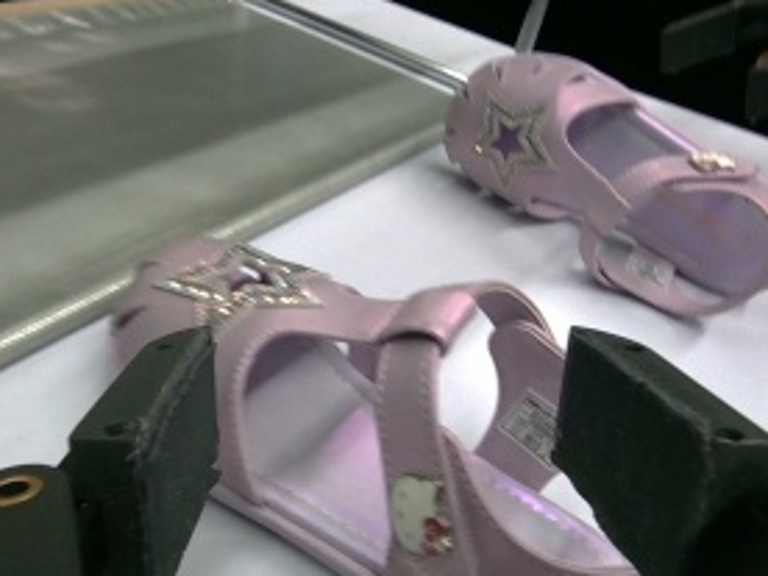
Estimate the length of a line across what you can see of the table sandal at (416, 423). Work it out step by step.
True span ≈ 8.2 cm
Edge pixels: (323, 560), (508, 288)
Apparent span = √((508 - 323)² + (560 - 288)²) = 329 px
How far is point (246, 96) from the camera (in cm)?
36.5
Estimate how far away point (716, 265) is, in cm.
26.0
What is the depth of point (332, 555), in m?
0.15
